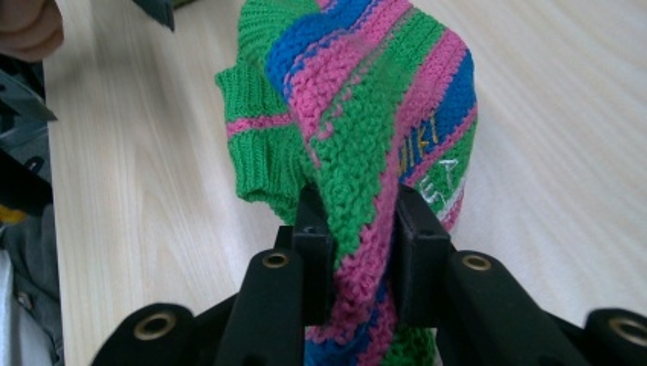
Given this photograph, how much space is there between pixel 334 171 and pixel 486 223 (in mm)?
127

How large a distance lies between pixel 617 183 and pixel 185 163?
25.1 centimetres

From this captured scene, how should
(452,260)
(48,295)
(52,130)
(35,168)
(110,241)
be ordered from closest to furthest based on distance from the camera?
(452,260) < (110,241) < (52,130) < (48,295) < (35,168)

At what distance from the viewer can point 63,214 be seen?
22.7cm

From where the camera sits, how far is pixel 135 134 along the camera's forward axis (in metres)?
0.244

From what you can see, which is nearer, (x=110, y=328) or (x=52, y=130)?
(x=110, y=328)

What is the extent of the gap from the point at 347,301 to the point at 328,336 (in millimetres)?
11

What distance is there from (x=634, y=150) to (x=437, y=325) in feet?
0.577

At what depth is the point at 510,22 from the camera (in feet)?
0.719

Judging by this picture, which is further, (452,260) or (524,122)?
(524,122)

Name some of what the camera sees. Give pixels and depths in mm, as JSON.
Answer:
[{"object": "striped knit garment", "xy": [366, 115], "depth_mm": 85}]

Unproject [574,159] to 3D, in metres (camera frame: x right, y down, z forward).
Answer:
(0.135, -0.013, 0.177)

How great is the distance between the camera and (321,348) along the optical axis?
0.267 feet

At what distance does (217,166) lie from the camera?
0.219 m

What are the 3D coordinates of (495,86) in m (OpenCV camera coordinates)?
(0.106, -0.059, 0.203)

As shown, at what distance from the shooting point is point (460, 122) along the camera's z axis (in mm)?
125

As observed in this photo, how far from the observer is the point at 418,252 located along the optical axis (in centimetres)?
7.3

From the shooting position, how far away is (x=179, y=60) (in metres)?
0.266
